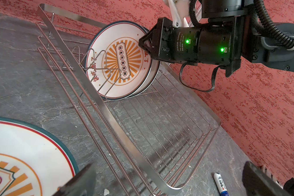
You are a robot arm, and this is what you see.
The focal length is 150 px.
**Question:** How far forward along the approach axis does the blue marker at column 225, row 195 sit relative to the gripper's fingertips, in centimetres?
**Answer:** 15.0 centimetres in the pointing direction.

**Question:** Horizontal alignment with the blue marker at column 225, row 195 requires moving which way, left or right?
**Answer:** Right, judging by the image.

